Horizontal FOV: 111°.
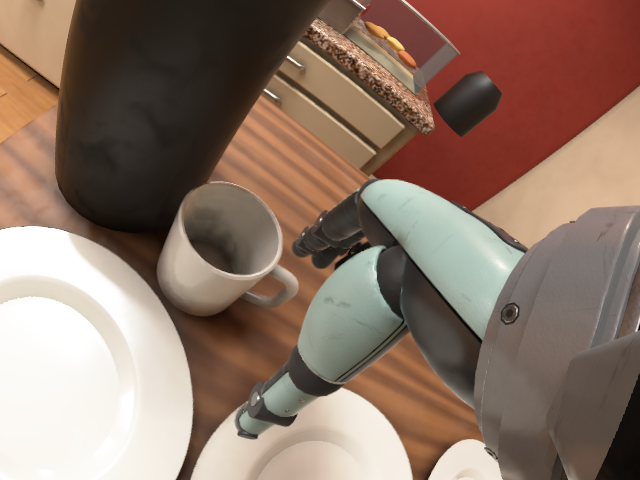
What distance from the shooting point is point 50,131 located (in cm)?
27.2

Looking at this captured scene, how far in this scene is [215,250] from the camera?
1.100 feet

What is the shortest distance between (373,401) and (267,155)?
0.368m

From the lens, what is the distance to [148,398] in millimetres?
214

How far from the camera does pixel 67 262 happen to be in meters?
0.222

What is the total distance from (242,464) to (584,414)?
287 millimetres

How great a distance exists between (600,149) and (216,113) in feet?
7.410

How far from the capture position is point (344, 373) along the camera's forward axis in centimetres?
9.9

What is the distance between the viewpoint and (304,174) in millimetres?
505

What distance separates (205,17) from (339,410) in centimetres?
35.0

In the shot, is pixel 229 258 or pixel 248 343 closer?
pixel 248 343

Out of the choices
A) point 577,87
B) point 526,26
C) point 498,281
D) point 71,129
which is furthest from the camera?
point 577,87

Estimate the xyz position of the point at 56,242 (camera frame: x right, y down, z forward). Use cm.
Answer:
(-22.6, 0.2, 22.1)

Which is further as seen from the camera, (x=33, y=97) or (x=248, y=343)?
(x=33, y=97)

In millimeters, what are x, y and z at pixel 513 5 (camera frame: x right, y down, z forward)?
(1100, -1333, 1317)

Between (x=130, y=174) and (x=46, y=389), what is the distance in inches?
7.21

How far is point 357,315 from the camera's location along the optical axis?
0.089 metres

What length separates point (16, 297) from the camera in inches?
7.32

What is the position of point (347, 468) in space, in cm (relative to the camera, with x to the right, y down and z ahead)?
(2.9, 24.0, 28.9)

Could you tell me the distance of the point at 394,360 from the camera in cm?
41.8

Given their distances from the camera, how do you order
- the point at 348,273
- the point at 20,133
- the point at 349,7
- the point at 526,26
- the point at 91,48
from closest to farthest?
the point at 348,273, the point at 91,48, the point at 20,133, the point at 349,7, the point at 526,26

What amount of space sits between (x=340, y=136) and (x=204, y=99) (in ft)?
3.036
